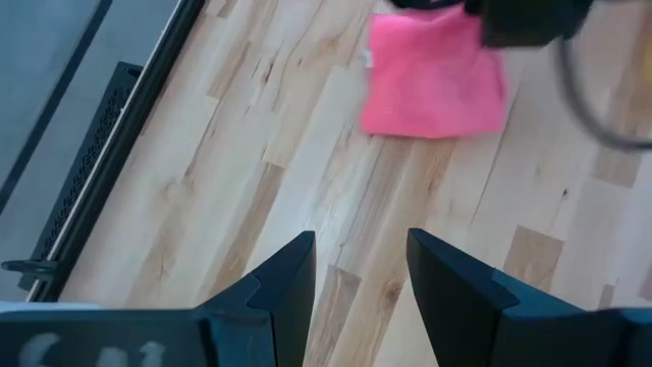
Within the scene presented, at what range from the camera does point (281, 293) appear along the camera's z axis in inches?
2.54

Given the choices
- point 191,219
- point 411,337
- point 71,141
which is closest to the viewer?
point 411,337

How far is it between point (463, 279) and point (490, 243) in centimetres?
31.4

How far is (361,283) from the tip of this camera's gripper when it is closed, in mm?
270

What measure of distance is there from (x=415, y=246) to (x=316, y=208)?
0.969ft

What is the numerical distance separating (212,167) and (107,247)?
17.7cm

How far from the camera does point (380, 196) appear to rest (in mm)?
379

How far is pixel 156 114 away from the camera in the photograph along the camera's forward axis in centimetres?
46.0

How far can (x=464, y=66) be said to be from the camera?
1.156 ft

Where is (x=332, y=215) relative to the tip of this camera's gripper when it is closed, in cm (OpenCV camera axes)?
(-0.6, 1.4, 27.5)

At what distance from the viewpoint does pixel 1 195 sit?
1.545m

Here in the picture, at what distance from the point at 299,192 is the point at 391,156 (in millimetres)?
118

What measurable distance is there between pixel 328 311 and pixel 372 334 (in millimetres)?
53

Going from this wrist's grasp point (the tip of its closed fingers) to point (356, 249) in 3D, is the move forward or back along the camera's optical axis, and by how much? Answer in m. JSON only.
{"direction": "forward", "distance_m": 0.262}

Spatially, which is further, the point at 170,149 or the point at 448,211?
the point at 170,149

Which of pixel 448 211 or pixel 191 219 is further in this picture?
pixel 191 219

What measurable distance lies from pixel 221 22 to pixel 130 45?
144.6 centimetres

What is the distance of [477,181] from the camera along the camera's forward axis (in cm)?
36.1

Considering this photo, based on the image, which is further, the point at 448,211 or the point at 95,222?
the point at 95,222

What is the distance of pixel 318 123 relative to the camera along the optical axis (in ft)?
1.350

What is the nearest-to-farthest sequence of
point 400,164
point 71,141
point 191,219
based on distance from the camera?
point 400,164 < point 191,219 < point 71,141

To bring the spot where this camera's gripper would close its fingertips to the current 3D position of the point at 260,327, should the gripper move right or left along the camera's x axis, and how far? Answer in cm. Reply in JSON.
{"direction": "left", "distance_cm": 2.1}

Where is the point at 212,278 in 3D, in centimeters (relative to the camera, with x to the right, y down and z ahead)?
(-14.1, 11.1, 39.7)

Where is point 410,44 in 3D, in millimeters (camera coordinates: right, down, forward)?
(92, -162, 373)

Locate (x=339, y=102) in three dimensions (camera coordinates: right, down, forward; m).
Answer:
(0.013, -0.105, 0.412)

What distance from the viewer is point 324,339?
0.359 meters

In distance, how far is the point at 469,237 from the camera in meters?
0.352
